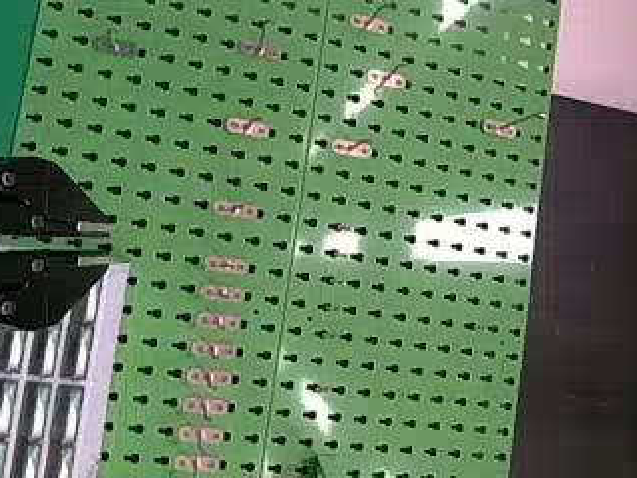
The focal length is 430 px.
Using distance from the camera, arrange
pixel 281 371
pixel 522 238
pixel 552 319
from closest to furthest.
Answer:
pixel 281 371 < pixel 522 238 < pixel 552 319

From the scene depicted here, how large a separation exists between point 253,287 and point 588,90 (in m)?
0.931

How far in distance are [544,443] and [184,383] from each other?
0.799 m

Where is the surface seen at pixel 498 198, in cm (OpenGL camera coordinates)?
(36.0, 8.2, -89.9)

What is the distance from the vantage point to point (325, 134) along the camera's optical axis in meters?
0.813

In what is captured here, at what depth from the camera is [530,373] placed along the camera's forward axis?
982 mm

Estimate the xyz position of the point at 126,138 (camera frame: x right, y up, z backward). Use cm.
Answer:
(-34.2, 17.9, -73.7)

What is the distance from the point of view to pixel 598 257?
1.026m

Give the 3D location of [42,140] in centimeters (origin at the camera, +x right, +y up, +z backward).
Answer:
(-46.5, 16.7, -68.4)

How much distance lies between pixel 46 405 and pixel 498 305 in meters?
0.813

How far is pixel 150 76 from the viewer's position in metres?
0.735

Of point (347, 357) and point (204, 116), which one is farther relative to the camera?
point (347, 357)

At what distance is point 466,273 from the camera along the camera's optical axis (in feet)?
2.871

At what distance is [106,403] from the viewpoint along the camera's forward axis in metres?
0.684

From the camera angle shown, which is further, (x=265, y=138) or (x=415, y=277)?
(x=415, y=277)

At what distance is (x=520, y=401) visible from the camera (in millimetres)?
974

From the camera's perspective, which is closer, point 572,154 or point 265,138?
point 265,138

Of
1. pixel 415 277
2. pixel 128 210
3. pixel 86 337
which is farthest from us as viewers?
pixel 415 277

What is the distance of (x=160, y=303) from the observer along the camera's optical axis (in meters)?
0.722

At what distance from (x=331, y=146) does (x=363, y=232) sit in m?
0.174

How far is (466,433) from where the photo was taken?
86.1cm

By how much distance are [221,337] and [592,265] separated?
2.755 feet

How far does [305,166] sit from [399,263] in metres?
0.257
